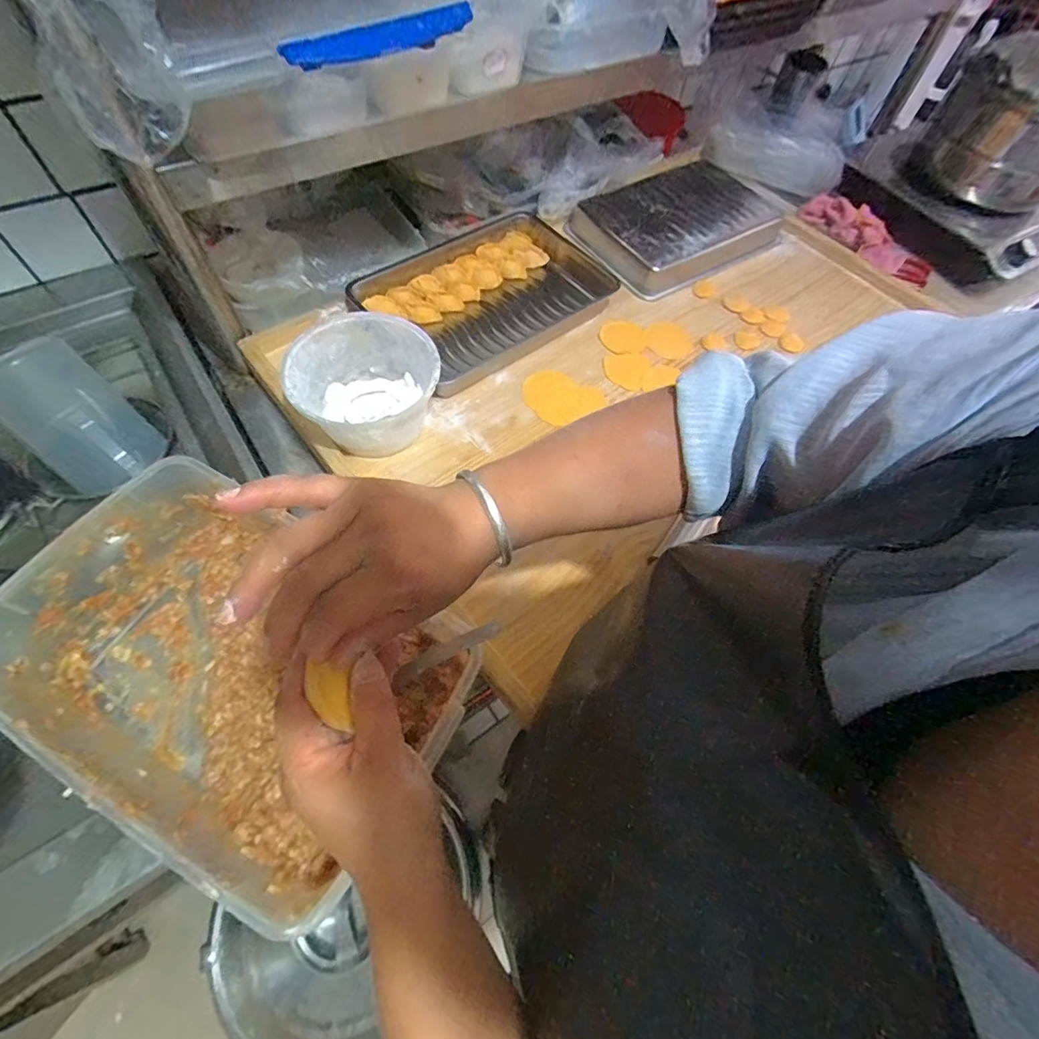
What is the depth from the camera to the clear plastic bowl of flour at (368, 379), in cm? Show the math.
Opposite edges: (281, 380), (439, 380)
Real size across the view ≈ 18.3 cm
Apparent size = 439 - 281 = 158 px
Focal length ≈ 490 px
Distance = focal length · real size / apparent size = 490 · 18.3 / 158 = 56.8 cm
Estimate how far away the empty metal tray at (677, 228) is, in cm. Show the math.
Opposite edges: (609, 269), (777, 197)
Real size across the view ≈ 30.6 cm
Apparent size = √((777 - 609)² + (269 - 197)²) = 183 px
Distance = focal length · real size / apparent size = 490 · 30.6 / 183 = 81.9 cm
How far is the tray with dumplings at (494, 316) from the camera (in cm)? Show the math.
Opposite edges: (347, 305), (619, 282)
Real size across the view ≈ 39.2 cm
Apparent size = √((619 - 347)² + (305 - 282)²) = 273 px
Distance = focal length · real size / apparent size = 490 · 39.2 / 273 = 70.4 cm
